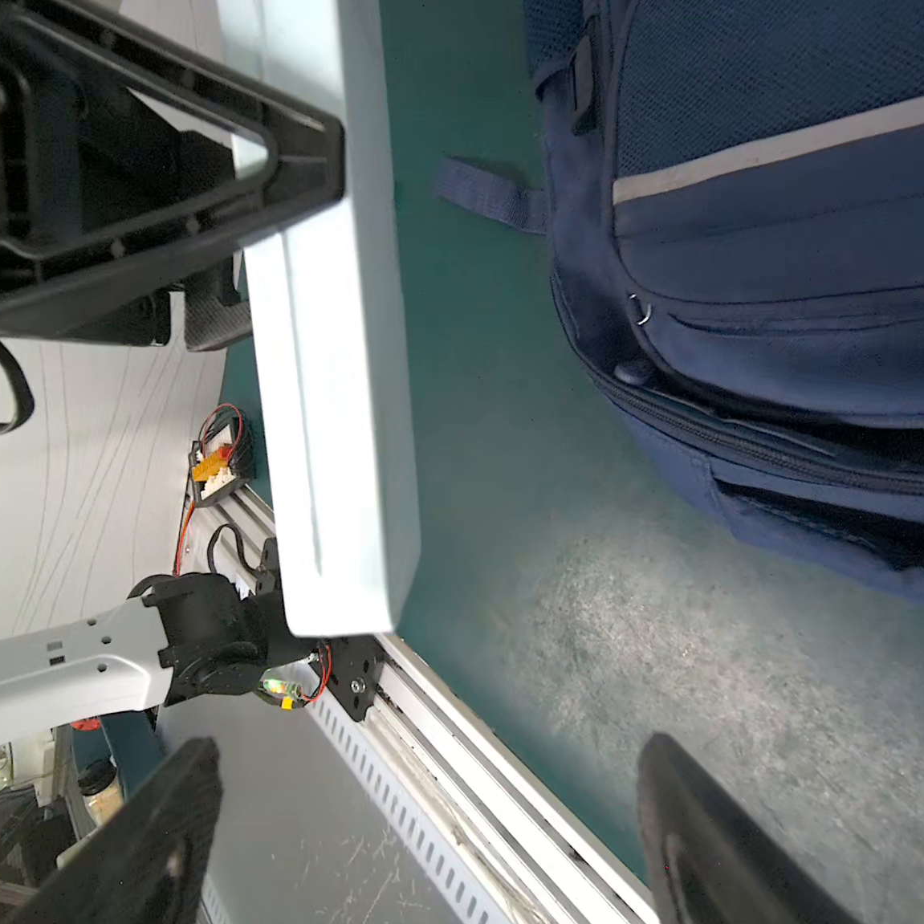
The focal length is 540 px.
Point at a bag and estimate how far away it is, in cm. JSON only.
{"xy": [880, 285], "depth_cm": 17.8}
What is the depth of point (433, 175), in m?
0.42
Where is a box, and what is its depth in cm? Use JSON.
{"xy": [338, 412], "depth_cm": 13.5}
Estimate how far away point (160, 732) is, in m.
0.81
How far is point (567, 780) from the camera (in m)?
0.33
